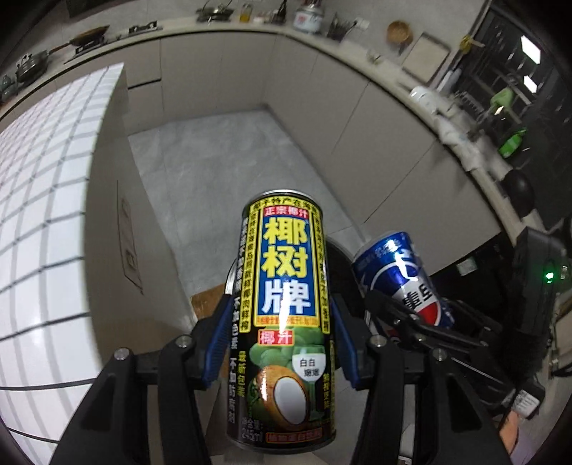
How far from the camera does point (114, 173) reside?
11.21 inches

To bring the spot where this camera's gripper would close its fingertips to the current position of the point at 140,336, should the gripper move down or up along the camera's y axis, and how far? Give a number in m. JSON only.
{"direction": "down", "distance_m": 0.084}

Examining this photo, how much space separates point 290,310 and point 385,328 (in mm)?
85

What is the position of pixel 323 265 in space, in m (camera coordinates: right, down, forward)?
(0.023, 0.012, 0.112)

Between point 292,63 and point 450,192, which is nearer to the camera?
point 450,192

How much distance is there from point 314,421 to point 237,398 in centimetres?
3.6

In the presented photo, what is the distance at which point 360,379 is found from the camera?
61mm

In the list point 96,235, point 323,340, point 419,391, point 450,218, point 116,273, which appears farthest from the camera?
point 450,218

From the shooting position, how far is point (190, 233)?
1045 mm

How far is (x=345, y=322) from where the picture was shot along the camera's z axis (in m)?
0.090

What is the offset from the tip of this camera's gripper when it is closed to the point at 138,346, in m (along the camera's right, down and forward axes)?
(-0.168, 0.089, 0.067)

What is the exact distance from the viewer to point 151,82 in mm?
991

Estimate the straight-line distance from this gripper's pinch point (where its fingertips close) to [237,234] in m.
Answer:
0.992

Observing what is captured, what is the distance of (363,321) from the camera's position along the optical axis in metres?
0.089

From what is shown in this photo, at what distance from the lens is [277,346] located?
8.2 cm

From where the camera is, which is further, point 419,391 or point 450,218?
point 450,218

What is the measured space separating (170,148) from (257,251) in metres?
1.539

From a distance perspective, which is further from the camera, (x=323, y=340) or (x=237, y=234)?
(x=237, y=234)

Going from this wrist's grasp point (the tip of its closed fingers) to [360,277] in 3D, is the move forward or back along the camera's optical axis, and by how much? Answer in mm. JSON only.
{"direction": "forward", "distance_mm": 35}

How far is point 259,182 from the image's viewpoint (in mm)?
1284

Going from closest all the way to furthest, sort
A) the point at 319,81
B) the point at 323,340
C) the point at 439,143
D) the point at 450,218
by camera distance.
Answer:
the point at 323,340, the point at 439,143, the point at 450,218, the point at 319,81

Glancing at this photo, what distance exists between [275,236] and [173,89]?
1688mm

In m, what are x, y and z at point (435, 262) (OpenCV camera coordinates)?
(0.714, 0.089, 0.804)

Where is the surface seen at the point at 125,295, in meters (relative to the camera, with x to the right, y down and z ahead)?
(-0.196, 0.066, 0.219)

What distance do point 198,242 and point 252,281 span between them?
3.322 ft

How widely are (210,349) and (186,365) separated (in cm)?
1.2

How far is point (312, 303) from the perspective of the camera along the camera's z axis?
0.312 feet
